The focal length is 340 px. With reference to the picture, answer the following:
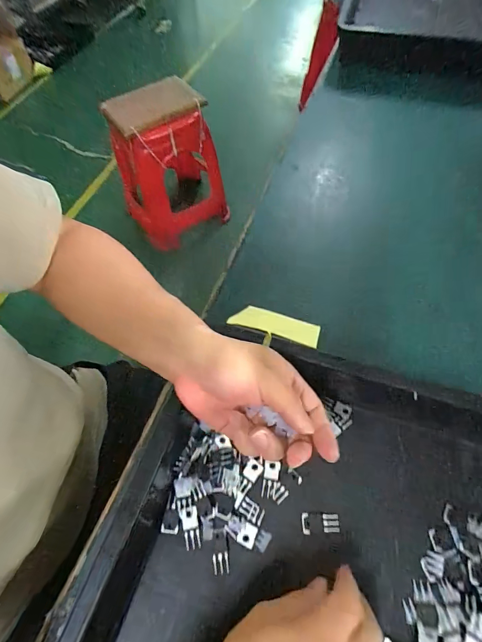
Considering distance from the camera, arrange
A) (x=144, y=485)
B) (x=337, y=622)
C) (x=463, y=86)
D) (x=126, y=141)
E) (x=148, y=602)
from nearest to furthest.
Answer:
1. (x=337, y=622)
2. (x=148, y=602)
3. (x=144, y=485)
4. (x=463, y=86)
5. (x=126, y=141)

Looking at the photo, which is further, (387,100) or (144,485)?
(387,100)

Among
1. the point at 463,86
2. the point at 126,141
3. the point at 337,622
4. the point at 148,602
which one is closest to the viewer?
the point at 337,622

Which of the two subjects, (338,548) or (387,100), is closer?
(338,548)

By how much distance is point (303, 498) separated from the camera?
0.333 m

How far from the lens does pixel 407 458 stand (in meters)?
0.348

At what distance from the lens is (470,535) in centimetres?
30.4

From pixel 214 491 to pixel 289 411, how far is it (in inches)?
5.09

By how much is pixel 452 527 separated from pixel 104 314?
1.251 ft

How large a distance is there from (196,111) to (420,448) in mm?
1216

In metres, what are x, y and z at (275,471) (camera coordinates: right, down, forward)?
(0.035, 0.152, 0.343)

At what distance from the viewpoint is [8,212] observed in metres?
0.320

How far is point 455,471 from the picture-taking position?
1.114 ft

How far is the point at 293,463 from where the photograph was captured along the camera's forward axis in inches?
10.39

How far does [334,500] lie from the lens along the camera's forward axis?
33.1cm

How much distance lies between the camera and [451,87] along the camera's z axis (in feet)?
2.524

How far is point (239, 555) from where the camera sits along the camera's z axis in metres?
0.312

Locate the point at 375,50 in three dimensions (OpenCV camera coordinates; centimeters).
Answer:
(28.1, -56.4, 71.2)

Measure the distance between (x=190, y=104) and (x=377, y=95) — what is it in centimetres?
68.3

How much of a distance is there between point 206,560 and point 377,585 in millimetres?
151

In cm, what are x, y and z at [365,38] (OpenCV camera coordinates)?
(25.8, -58.6, 70.6)

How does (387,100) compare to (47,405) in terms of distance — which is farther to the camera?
(387,100)

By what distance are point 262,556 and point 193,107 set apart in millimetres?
1294
